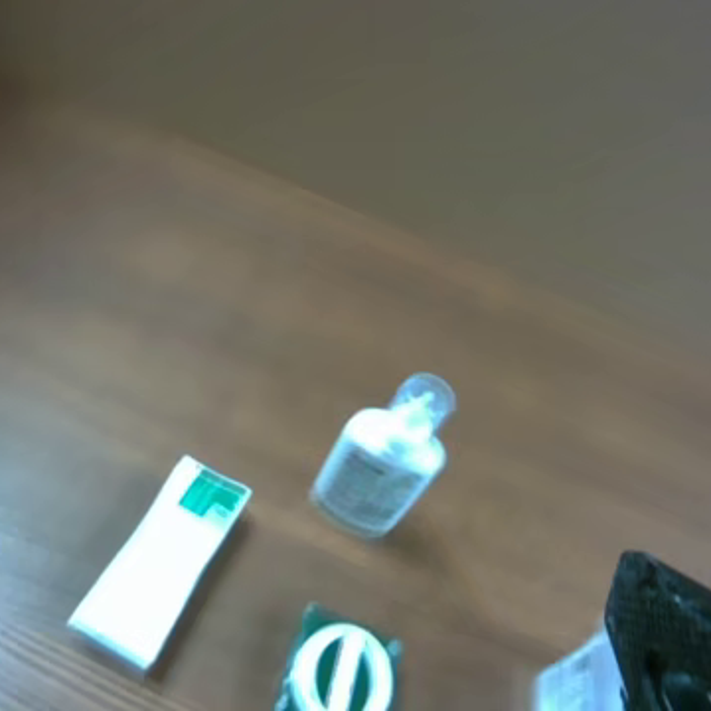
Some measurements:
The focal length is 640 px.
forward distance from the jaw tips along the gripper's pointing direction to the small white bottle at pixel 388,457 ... 24.7 cm
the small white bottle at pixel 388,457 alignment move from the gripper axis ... right 4.9 cm, down 15.0 cm
